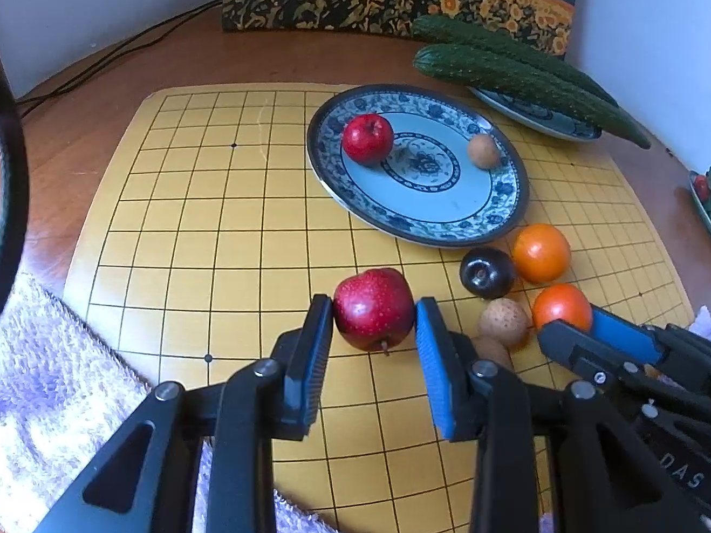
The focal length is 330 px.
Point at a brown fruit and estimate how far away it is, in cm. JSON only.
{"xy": [482, 150], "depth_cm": 20.8}
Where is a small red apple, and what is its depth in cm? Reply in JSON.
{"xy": [367, 138], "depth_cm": 18.1}
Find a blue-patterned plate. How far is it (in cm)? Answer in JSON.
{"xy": [497, 197], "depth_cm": 20.4}
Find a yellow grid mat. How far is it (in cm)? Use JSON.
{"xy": [212, 230], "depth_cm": 15.9}
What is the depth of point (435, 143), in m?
0.228
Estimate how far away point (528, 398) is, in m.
0.064
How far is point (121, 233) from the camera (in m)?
0.145
